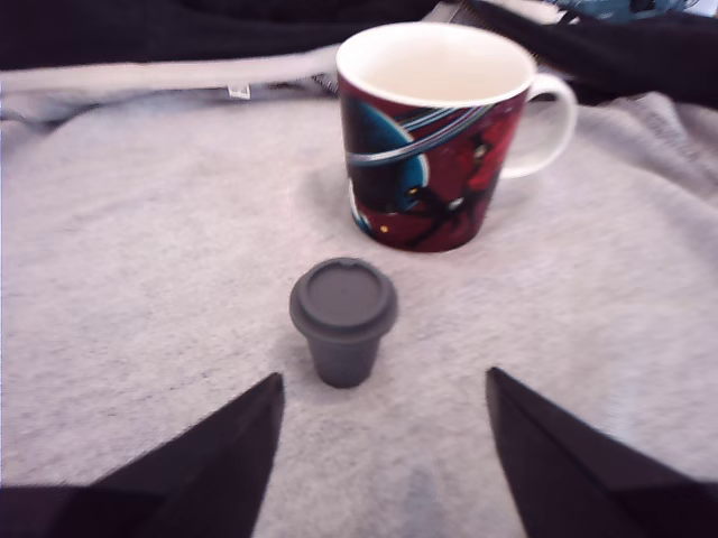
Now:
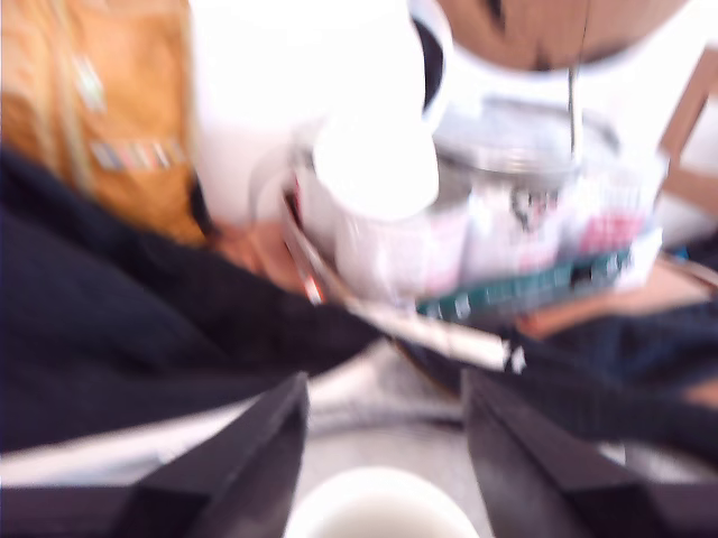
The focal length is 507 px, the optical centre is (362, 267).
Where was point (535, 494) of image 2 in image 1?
on the gripper
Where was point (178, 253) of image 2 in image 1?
out of view
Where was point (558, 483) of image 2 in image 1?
on the gripper
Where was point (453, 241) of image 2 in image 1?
out of view
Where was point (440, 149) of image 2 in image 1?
out of view
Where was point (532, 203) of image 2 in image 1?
out of view
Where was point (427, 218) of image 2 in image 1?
out of view
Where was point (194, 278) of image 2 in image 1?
out of view
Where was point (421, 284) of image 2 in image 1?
out of view
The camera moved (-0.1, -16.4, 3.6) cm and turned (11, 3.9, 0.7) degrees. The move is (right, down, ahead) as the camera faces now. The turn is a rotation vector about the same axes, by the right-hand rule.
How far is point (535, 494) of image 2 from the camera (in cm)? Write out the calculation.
Same point in image 1: it moves with the camera, so can't triangulate
Estimated depth ≈ 8.5 cm
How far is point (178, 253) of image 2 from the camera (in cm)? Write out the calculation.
Same point in image 1: out of view, so can't triangulate
Estimated depth ≈ 46.2 cm
